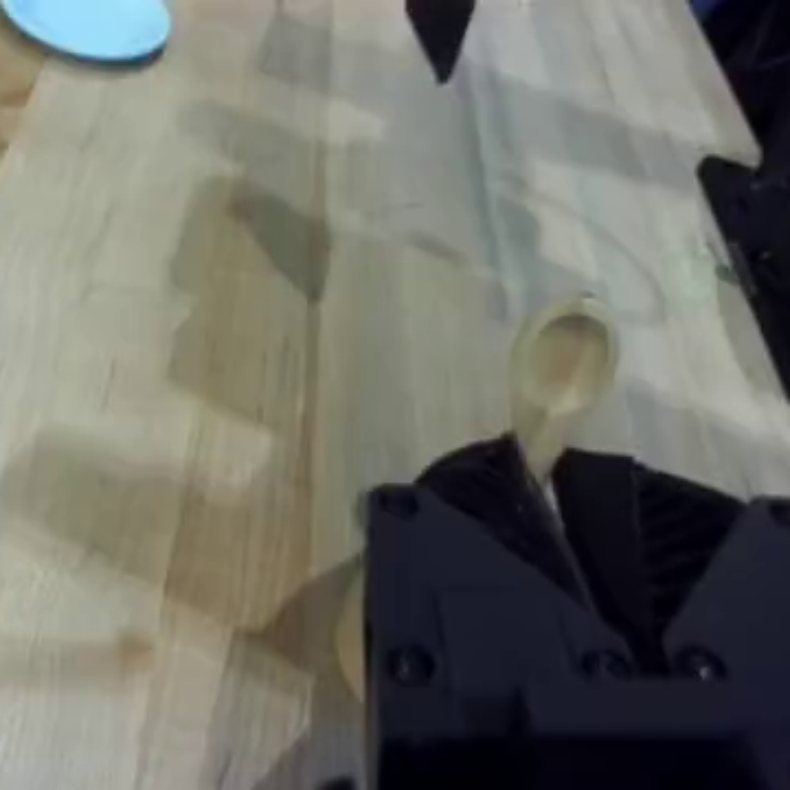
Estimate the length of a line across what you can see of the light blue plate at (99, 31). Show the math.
Physical size ~ 6.9 cm
Edge pixels: (25, 30), (167, 30)
Apparent size = 167 - 25 = 142 px
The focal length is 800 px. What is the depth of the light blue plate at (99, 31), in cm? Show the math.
Depth = focal length * physical size / apparent size = 800 * 6.9 / 142 = 38.9 cm
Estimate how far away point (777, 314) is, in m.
0.427
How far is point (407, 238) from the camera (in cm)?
38.1
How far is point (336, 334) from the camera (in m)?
0.330
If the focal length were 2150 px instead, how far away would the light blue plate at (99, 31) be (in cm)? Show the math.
Depth = focal length * physical size / apparent size = 2150 * 6.9 / 142 = 104.5 cm
